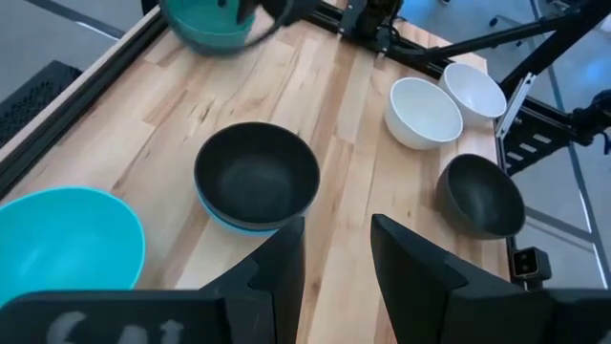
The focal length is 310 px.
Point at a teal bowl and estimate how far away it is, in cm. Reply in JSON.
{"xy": [202, 23], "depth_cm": 53.8}
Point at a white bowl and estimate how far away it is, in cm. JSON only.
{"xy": [423, 118], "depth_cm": 61.8}
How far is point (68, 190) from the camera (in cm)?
32.2
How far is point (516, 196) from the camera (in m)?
0.52
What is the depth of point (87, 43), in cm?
154.5
